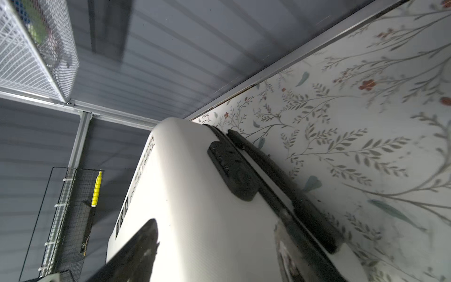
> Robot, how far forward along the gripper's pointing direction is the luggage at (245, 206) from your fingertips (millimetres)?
41 millimetres.
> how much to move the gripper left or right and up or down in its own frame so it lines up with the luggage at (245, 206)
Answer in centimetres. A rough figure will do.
3 centimetres right, then 3 centimetres down.
